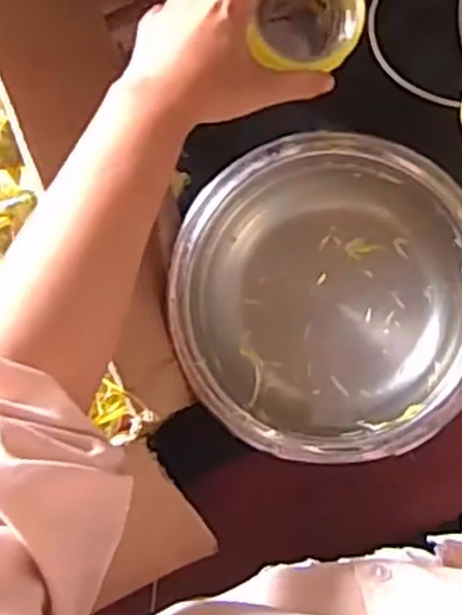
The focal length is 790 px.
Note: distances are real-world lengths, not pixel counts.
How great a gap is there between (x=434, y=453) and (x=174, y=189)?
288 millimetres

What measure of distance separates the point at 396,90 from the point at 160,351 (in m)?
0.28

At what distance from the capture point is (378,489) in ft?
2.03

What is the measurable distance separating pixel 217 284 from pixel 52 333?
242 millimetres

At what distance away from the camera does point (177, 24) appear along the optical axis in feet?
1.48

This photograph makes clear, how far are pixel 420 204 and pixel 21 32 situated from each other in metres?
0.30

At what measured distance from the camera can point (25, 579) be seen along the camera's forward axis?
11.32 inches

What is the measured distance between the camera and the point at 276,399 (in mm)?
577

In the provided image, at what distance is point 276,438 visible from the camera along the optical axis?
21.35 inches

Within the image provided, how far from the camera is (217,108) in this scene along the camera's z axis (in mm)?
437

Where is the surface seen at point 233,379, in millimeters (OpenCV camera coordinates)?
(3, 52, 575)

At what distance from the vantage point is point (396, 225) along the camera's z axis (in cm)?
58.8

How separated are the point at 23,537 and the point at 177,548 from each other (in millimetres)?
284

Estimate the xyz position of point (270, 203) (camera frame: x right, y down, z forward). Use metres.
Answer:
(0.031, -0.078, 0.590)

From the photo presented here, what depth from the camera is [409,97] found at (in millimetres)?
618

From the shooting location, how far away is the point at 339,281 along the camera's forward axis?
59.7cm

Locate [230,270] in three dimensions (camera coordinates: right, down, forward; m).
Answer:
(0.001, -0.028, 0.593)
